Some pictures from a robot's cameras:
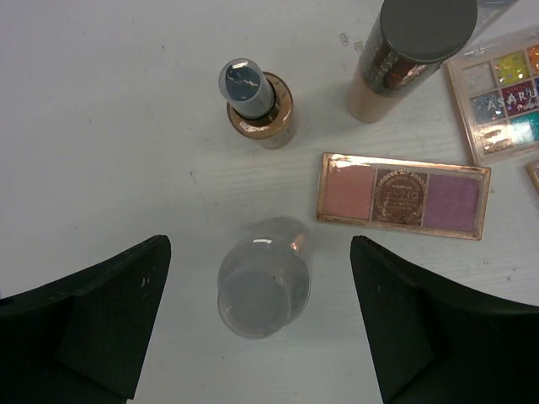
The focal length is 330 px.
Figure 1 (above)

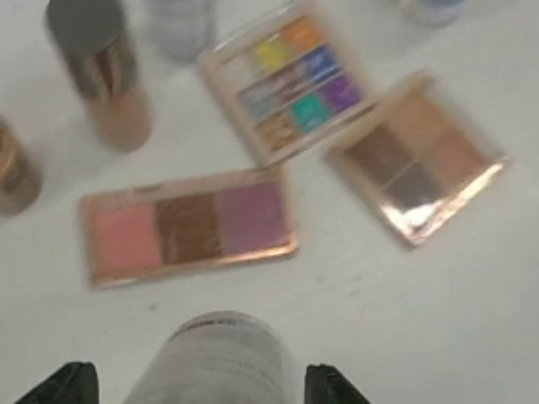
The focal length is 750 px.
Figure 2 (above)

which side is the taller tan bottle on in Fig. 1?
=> Right.
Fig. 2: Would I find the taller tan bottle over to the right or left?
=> Left.
